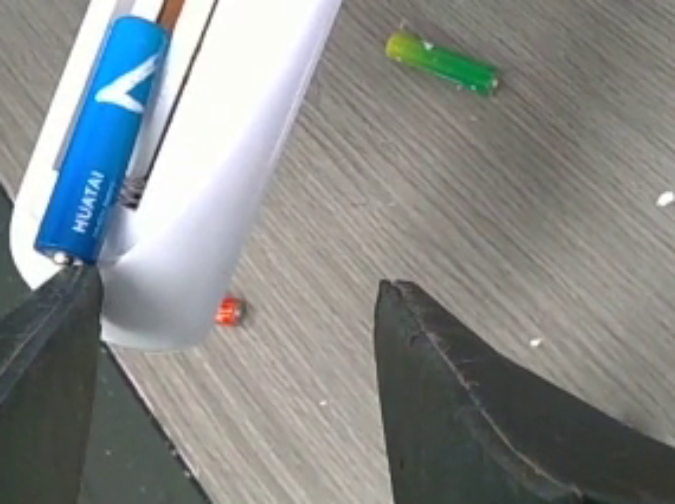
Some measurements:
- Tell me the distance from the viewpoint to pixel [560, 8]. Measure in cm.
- 32.8 cm
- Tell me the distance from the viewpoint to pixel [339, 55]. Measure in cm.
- 35.7 cm
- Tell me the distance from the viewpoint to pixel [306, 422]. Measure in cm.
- 34.0 cm
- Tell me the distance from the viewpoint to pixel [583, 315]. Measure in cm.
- 31.0 cm
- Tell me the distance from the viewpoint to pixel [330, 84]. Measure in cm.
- 35.6 cm
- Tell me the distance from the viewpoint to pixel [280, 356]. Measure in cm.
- 34.8 cm
